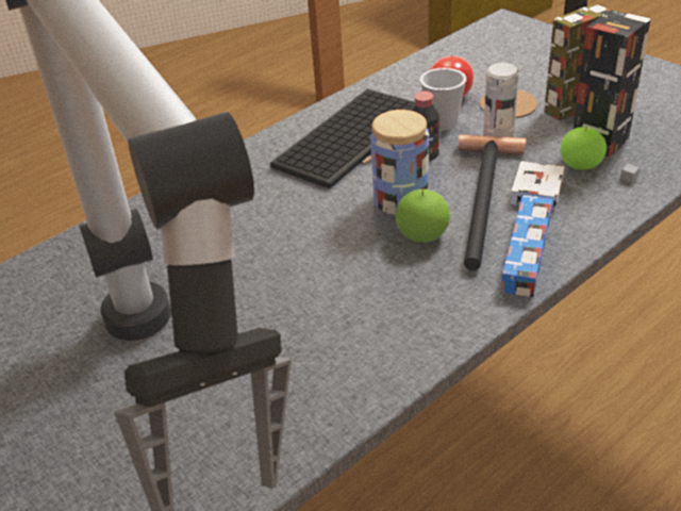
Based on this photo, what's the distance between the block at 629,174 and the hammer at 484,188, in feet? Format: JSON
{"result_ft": 0.8}
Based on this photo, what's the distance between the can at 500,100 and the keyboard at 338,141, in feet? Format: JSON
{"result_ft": 0.9}
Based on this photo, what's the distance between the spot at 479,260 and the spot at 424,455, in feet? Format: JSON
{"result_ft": 2.8}
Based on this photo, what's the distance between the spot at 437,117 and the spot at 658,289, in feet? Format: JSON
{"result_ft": 3.9}
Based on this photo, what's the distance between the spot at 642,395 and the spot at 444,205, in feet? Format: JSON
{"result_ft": 3.4}
